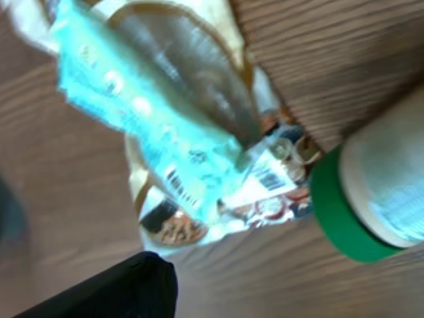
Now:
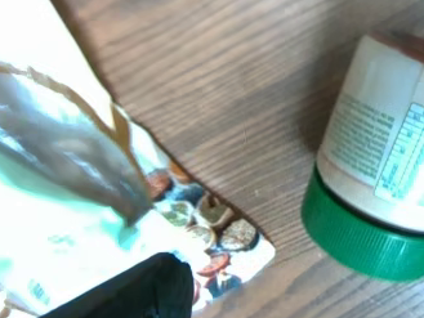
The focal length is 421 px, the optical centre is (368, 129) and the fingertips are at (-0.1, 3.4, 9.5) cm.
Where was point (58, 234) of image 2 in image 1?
[196, 150]
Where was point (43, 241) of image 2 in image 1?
[184, 150]
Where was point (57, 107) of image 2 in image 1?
[205, 46]
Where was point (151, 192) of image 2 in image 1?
[263, 127]
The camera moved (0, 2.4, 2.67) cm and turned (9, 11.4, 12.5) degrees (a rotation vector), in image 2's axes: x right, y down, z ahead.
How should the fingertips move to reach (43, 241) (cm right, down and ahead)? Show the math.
In image 1: (184, 150)
Lens distortion: too large to triangulate
Estimated depth ~ 15.6 cm
Right of the camera ~ -12.3 cm
Down from the camera ~ 4.2 cm
Offset = (right, down, depth) - fingertips = (-12.3, 4.2, 15.6) - (-0.1, 3.4, 9.5) = (-12.2, 0.8, 6.1) cm
Would closing now pinch that exact spot? no
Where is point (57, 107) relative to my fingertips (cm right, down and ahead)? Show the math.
In image 1: (205, 46)
Lens distortion: small
With the camera's turn undone = (205, 46) rotated by (-9, -11.4, -12.5) degrees = (94, 158)
Disparity in y = 158 - 107 = 51 px
Pixels from centre = 158 - 129 = 29 px
Depth = (focal length * move down - pixels from centre * move ahead) / disparity = (421 * 2.4 - 29 * 2.67) / 51 = (1010.4 - 77.43) / 51 = 932.97 / 51 = 18.3 cm
Right of the camera ~ -13.8 cm
Down from the camera ~ -1.0 cm
Offset = (right, down, depth) - fingertips = (-13.8, -1.0, 18.3) - (-0.1, 3.4, 9.5) = (-13.7, -4.4, 8.8) cm
Would closing now pinch that exact spot? no
